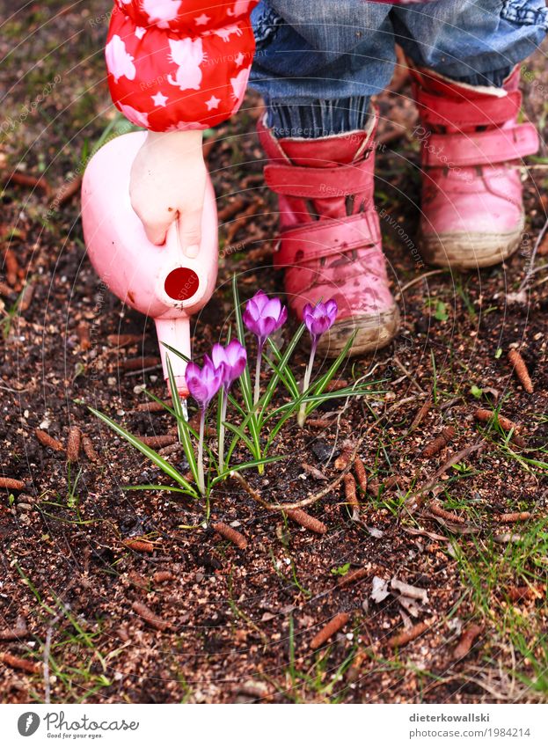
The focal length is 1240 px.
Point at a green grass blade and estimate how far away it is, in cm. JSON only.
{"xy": [182, 424], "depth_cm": 84.0}
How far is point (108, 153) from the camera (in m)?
0.908
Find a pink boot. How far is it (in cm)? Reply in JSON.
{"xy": [332, 233], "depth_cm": 99.4}
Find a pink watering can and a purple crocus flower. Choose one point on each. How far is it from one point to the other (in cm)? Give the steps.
Pink watering can: at (140, 259), depth ≈ 87.2 cm
Purple crocus flower: at (202, 396), depth ≈ 80.1 cm
Gap in the image plane ≈ 10.7 cm
Depth gap = 87.2 - 80.1 = 7.1 cm
Distance = √(gap in the image plane² + depth gap²) = √(10.7² + 7.1²) = 12.8 cm
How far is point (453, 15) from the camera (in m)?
0.940
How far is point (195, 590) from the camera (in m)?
0.829
